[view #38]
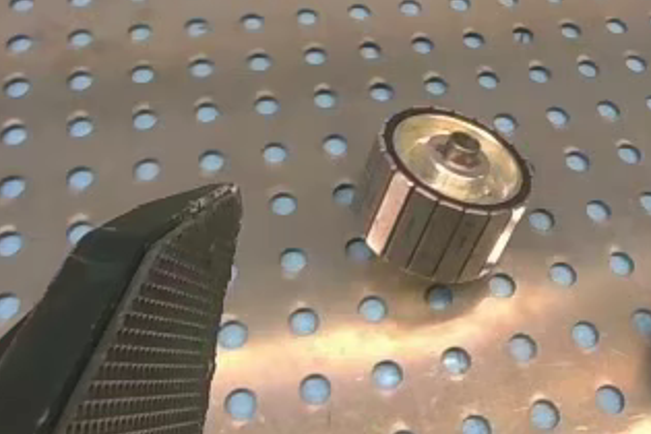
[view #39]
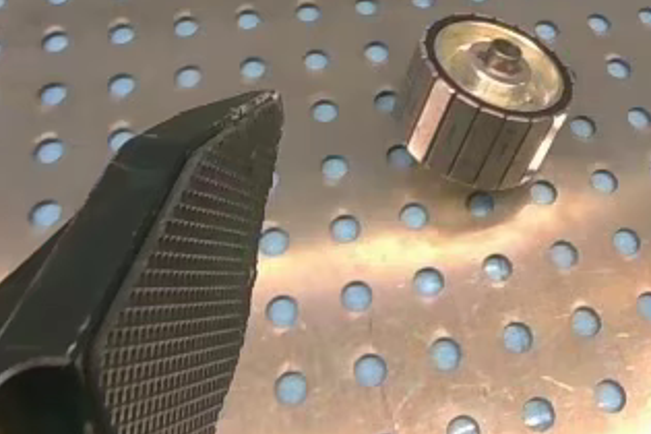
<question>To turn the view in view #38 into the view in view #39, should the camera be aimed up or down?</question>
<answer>down</answer>
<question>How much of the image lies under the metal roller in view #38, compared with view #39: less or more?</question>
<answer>less</answer>
